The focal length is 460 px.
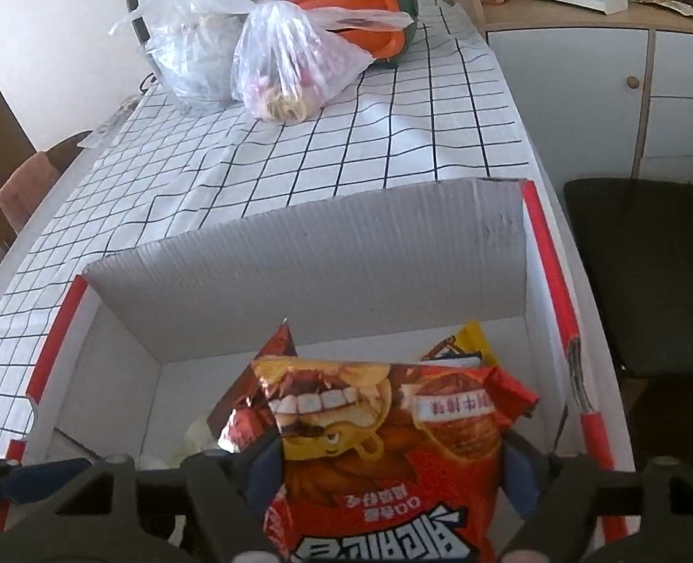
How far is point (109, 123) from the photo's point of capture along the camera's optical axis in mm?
847

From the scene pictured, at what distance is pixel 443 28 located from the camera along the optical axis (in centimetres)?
67.9

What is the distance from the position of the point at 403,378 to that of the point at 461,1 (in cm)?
80.9

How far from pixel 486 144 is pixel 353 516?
1.263 feet

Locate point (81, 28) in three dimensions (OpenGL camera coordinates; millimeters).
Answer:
(-691, 660, -894)

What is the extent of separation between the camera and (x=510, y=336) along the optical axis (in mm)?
266

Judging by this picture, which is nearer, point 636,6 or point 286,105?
point 286,105

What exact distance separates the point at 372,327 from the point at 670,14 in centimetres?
81.0

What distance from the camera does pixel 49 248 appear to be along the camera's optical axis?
1.837 feet

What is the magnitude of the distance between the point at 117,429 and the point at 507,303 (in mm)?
268

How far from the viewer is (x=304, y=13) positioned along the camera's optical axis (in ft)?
1.502

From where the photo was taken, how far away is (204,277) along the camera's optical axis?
0.268 meters

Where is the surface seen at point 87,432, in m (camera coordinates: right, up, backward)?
(-0.166, -0.089, -0.243)

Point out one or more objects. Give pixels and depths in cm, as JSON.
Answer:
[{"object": "cabinet", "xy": [616, 67], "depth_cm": 60.7}, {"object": "orange container", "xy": [353, 1], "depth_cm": 51.2}, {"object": "red snack bag", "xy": [391, 446], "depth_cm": 11.6}]

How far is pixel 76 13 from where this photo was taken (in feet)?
2.820

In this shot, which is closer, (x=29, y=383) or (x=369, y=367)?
(x=369, y=367)

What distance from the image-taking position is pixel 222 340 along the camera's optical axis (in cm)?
31.1

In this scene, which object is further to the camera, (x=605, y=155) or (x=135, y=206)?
(x=605, y=155)
